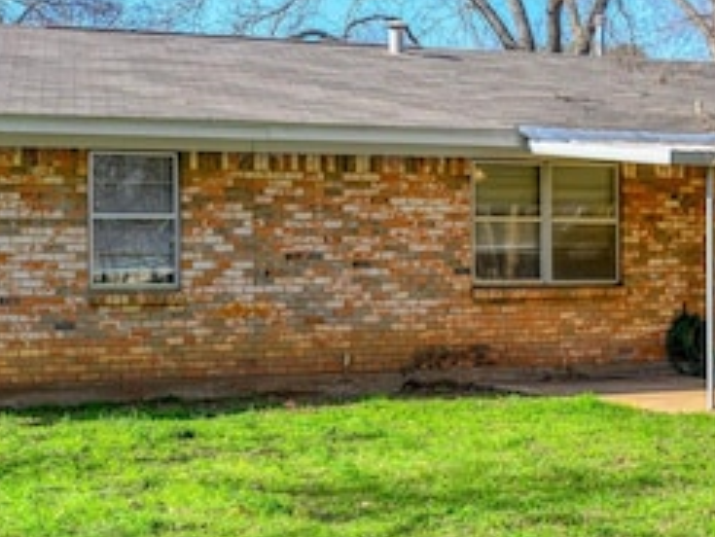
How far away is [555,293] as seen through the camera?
13.3 m

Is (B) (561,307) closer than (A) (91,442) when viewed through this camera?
No

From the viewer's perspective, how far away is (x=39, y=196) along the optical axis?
1149 centimetres

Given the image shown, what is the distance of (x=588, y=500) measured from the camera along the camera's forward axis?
7179 millimetres

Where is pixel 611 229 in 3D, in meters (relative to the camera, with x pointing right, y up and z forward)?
(2.58, 0.40, 13.70)

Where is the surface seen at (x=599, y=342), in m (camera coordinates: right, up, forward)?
(2.43, -0.75, 13.52)

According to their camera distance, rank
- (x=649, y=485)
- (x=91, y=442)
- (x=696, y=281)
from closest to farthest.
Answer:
(x=649, y=485) → (x=91, y=442) → (x=696, y=281)

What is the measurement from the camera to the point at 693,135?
43.4 ft

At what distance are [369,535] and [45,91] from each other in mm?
6526

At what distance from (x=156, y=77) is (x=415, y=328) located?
348 centimetres

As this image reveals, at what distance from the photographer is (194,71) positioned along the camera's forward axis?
13.6 m

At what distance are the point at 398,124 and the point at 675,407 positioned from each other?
348 centimetres

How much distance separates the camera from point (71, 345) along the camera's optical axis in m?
11.6

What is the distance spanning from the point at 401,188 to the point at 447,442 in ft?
13.5

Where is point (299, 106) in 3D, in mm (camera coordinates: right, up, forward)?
(-538, 1488, 12361)

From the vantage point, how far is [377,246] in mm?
12587

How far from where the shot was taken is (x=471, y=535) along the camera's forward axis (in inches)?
250

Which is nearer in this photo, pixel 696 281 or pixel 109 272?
pixel 109 272

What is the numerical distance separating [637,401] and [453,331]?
216 cm

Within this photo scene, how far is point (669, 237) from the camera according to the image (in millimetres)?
13816

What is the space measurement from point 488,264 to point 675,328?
2.07 meters

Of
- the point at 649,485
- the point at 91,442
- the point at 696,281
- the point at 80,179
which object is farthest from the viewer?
the point at 696,281

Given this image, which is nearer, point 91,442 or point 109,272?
point 91,442
